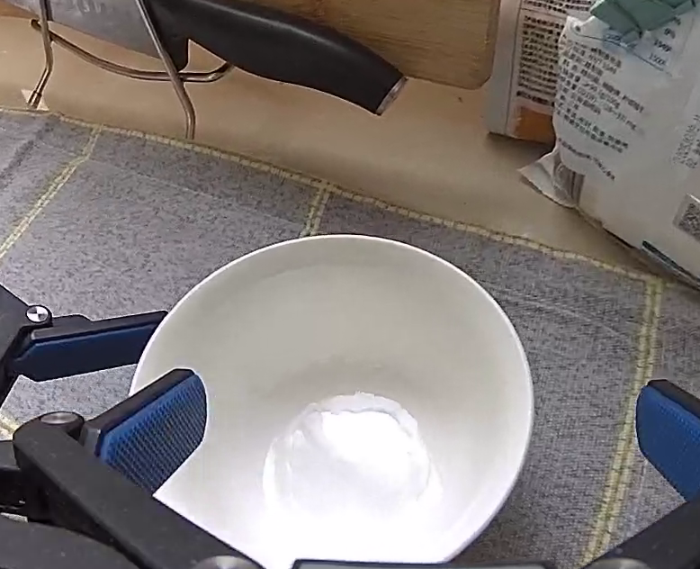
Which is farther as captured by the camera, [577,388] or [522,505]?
[577,388]

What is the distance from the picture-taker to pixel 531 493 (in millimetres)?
201

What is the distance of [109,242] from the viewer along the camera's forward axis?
0.974 feet

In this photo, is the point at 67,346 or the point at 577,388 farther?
the point at 577,388

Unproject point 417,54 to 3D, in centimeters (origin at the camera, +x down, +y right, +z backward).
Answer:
(-9.0, 2.6, -25.1)

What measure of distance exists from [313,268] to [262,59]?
102 mm

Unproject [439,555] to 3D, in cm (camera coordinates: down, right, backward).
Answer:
(6.3, 1.9, -14.5)

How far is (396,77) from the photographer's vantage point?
24.4 cm

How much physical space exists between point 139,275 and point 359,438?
127 mm

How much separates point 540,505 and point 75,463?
0.157 metres

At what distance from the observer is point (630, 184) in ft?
0.744

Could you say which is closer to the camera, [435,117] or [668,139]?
[668,139]

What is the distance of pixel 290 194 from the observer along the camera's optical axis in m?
0.295

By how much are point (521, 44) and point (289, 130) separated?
122 mm

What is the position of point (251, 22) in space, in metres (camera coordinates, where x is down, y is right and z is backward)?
(-0.104, -0.042, -0.254)

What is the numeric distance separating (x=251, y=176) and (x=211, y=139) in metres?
0.040

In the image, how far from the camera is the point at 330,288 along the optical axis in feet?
0.699

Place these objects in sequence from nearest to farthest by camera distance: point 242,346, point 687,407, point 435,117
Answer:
point 687,407
point 242,346
point 435,117

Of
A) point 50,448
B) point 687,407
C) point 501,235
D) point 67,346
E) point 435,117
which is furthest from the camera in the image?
point 435,117

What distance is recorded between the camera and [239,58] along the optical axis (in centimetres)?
26.6

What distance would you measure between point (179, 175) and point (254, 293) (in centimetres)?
12.8

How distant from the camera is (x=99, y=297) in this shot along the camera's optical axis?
0.277 metres

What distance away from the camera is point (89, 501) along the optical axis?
0.235 feet
